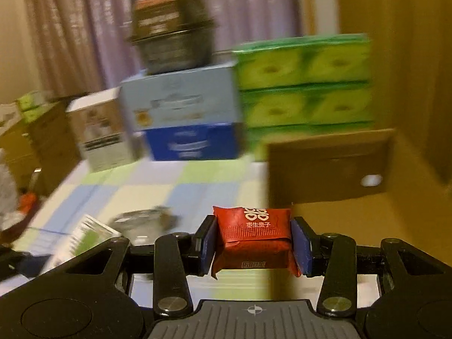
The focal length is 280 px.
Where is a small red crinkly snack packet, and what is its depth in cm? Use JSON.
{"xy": [254, 239], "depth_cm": 12.7}
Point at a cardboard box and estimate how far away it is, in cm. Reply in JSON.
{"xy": [195, 96], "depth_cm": 58.0}
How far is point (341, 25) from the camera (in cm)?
64.9
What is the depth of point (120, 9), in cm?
135.9
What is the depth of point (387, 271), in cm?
7.2
